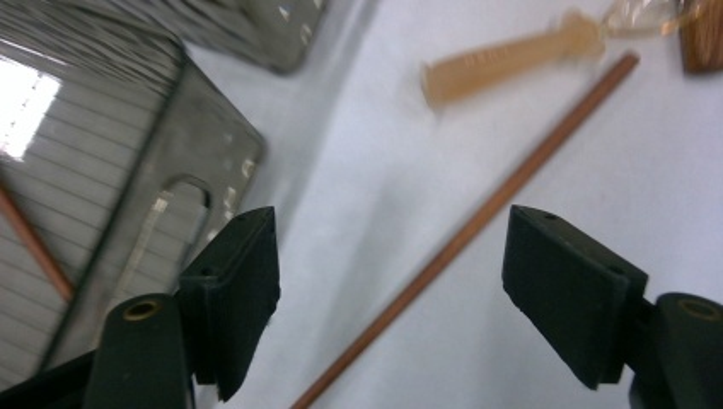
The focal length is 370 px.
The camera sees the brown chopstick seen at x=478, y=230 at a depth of 164 mm.
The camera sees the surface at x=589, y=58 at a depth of 171 mm.
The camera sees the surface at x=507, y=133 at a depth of 169 mm.
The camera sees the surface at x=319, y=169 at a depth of 173 mm.
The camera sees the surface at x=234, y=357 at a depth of 69 mm.
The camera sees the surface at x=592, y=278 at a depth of 68 mm.
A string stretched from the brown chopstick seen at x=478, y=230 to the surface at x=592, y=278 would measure 96 mm.
